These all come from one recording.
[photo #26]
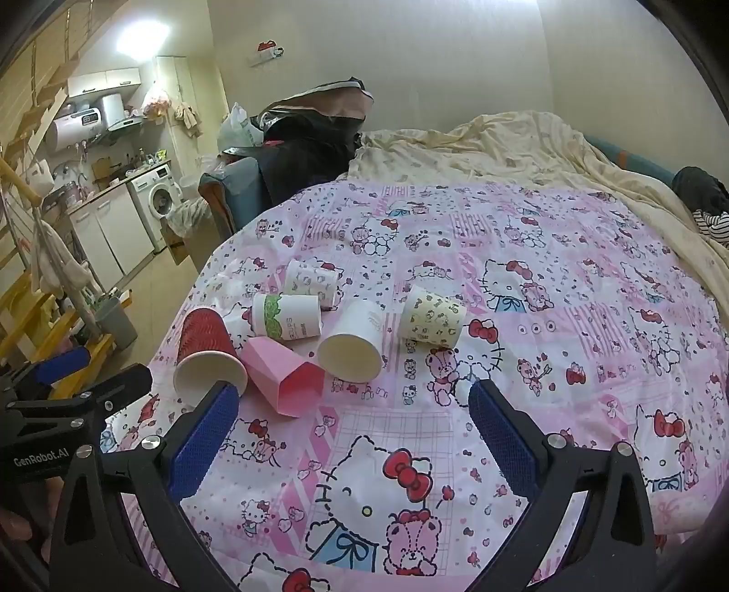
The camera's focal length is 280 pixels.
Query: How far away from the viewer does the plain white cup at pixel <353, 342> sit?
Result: 28.3 centimeters
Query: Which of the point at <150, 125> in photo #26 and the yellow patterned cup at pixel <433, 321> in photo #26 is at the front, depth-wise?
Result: the yellow patterned cup at pixel <433, 321> in photo #26
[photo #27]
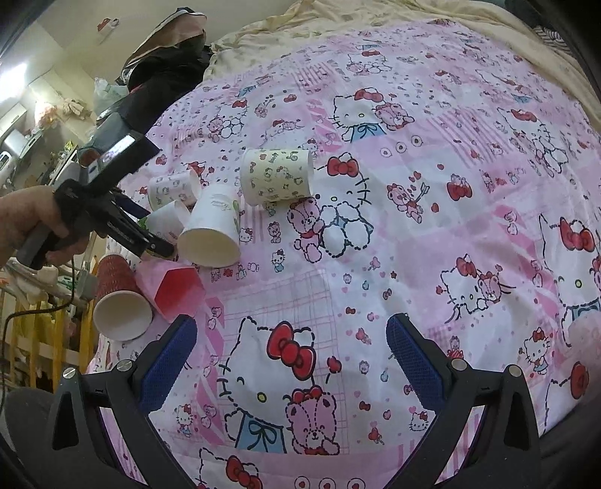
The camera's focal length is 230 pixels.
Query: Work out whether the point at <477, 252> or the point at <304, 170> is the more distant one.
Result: the point at <304, 170>
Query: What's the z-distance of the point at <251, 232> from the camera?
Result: 27.7 centimeters
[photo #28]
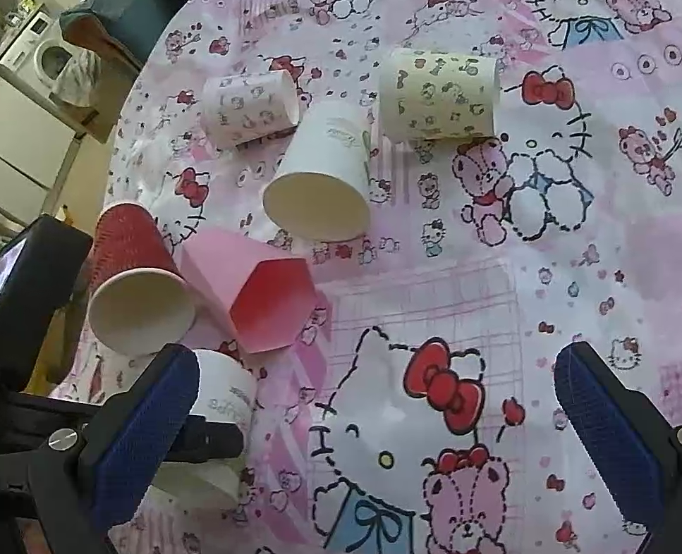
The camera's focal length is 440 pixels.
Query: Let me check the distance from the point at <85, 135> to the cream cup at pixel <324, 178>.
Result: 281.4 centimeters
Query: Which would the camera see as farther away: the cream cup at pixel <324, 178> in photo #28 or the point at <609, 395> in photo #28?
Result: the cream cup at pixel <324, 178> in photo #28
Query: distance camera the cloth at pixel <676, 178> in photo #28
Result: 19.3 centimeters
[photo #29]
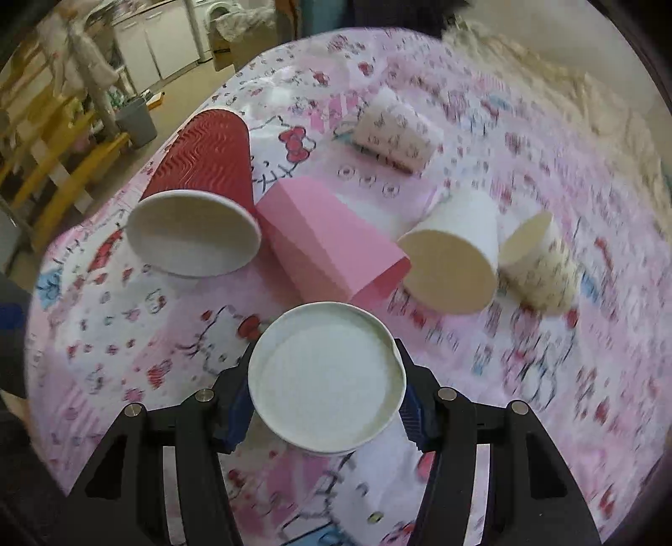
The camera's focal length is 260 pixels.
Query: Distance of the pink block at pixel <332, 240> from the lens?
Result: 13.4 centimeters
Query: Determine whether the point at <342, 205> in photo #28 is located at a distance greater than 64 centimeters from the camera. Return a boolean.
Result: false
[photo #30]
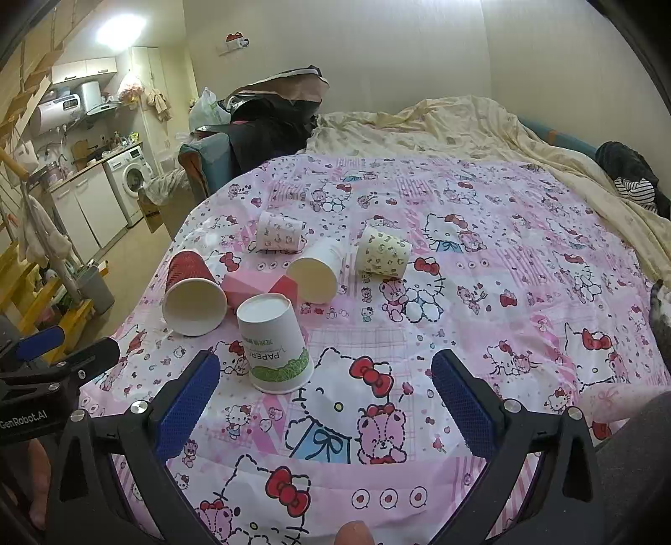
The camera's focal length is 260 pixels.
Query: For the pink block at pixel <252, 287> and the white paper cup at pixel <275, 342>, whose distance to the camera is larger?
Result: the pink block
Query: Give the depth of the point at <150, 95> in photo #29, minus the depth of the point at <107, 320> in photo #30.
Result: 21.2 centimeters
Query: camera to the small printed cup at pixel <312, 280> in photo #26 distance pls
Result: 39.3 centimeters
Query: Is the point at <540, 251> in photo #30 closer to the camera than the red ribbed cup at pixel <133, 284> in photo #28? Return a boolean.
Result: false
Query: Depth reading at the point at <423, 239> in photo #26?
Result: 54.7 centimeters
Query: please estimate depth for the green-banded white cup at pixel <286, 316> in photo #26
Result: 34.2 centimeters
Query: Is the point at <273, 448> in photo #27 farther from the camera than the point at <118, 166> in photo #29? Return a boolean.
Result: false
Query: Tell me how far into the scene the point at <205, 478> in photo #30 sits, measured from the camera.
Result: 16.4 centimeters
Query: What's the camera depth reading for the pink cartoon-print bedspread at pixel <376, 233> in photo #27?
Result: 21.5 centimeters
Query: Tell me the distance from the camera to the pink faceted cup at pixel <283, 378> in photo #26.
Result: 25.7 centimeters
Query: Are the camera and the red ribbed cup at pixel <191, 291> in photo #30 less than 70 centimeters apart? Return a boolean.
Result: true
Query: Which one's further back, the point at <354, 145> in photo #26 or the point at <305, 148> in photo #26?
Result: the point at <354, 145> in photo #26
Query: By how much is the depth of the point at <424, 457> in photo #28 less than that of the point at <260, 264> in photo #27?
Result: 4.3 centimeters
